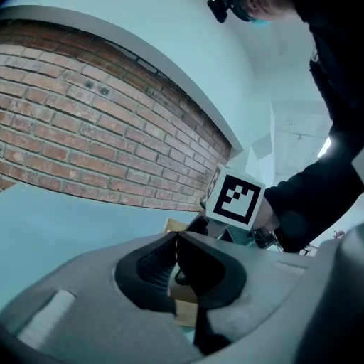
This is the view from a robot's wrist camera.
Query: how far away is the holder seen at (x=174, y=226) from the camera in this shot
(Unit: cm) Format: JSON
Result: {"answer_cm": 31.5}
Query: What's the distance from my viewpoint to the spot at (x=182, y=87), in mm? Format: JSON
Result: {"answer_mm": 472}
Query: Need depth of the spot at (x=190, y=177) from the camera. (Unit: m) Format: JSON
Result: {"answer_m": 0.743}
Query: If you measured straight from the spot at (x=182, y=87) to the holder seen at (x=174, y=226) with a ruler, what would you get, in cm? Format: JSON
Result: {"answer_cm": 66.9}
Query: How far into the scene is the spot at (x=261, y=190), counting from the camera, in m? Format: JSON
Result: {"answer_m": 0.122}
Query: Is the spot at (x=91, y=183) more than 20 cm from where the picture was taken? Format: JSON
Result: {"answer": true}
